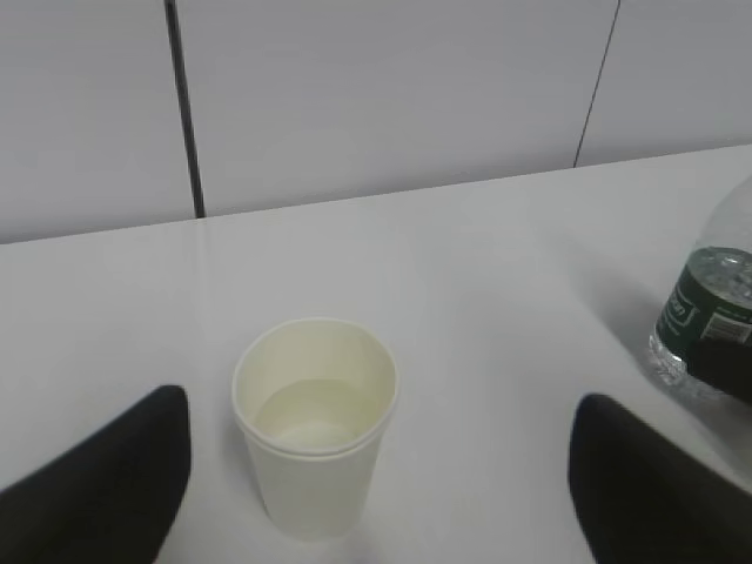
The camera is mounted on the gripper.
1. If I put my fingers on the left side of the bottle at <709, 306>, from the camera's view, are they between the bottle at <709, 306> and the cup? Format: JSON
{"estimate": "yes"}
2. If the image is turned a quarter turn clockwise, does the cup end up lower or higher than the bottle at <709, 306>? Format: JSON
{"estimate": "higher"}
